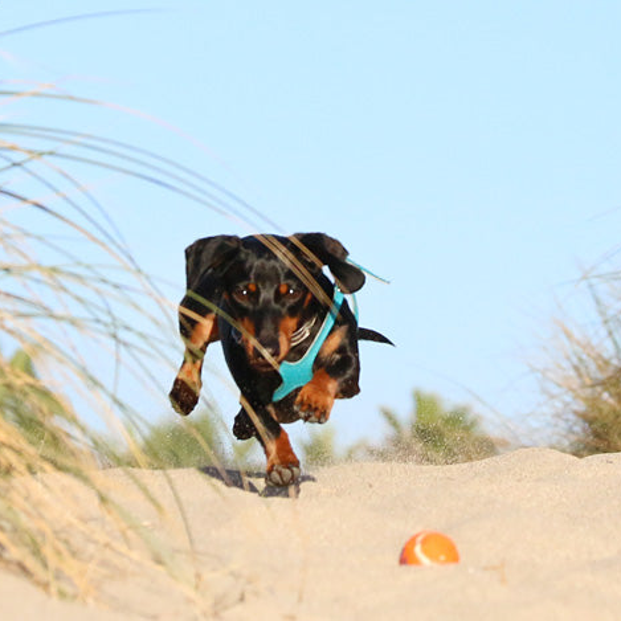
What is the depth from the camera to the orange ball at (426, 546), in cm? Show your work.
Opposite edges: (399, 557), (460, 557)
Real span across the line of sight ≈ 12.9 cm
Span in the image = 460 - 399 = 61 px
Focal length ≈ 2620 px
Distance = focal length · real span / span in the image = 2620 · 12.9 / 61 = 554.1 cm
